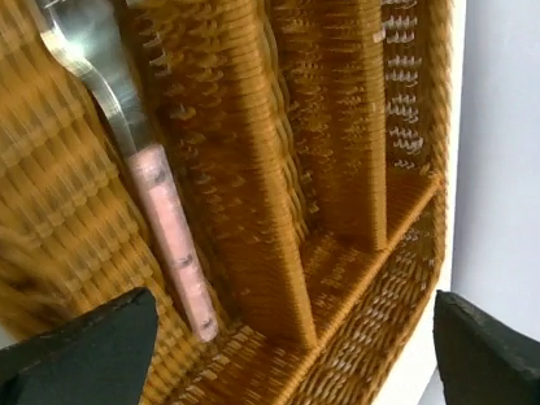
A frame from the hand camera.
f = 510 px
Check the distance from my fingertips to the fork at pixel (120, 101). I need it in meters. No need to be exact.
0.10 m

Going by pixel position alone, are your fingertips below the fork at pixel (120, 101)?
yes

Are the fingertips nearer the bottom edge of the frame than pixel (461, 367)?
no

